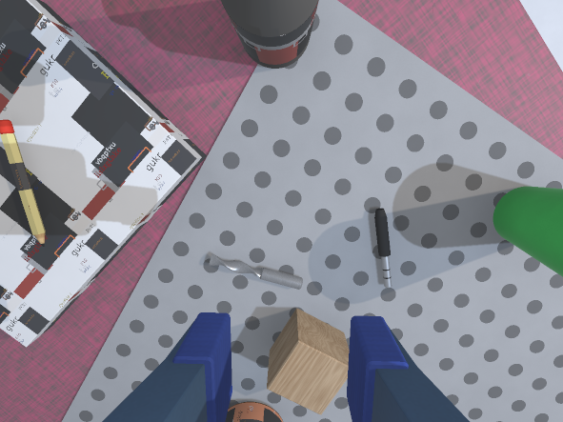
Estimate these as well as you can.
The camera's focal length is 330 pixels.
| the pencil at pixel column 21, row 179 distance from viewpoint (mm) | 233 |
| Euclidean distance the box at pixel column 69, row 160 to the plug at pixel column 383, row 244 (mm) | 246 |
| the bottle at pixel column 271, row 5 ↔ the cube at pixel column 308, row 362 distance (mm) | 232 |
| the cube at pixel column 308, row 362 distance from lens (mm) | 249 |
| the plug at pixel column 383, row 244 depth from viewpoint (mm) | 270 |
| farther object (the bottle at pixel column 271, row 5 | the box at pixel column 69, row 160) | box |
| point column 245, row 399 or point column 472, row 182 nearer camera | point column 472, row 182 |
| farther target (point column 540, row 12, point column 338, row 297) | point column 540, row 12 |
